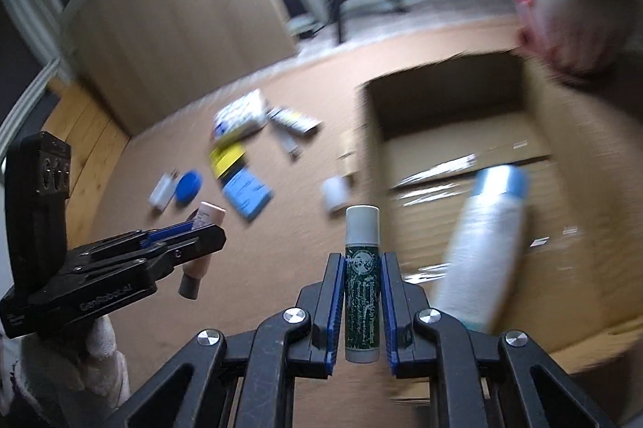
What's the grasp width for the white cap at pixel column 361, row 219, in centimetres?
1.5
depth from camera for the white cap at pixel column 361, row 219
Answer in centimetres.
12.4
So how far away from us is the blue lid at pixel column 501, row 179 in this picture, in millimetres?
194
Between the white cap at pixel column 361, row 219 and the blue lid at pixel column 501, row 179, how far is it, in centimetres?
12.8
